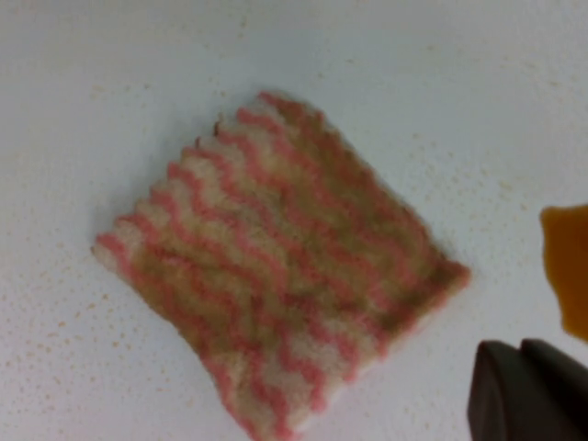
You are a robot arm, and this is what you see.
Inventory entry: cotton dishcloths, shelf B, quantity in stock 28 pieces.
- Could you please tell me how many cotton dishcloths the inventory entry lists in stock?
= The entry lists 28 pieces in stock.
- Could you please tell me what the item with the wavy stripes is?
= A piece of cloth.
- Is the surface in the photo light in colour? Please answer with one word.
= Yes
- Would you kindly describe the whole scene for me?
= A striped pink, beige and brown cloth lies on a pale, speckled surface. Part of an orange object shows at the right edge, and a dark shape, likely part of the gripper, is in the lower right corner.
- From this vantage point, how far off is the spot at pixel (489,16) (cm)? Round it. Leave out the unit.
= 28
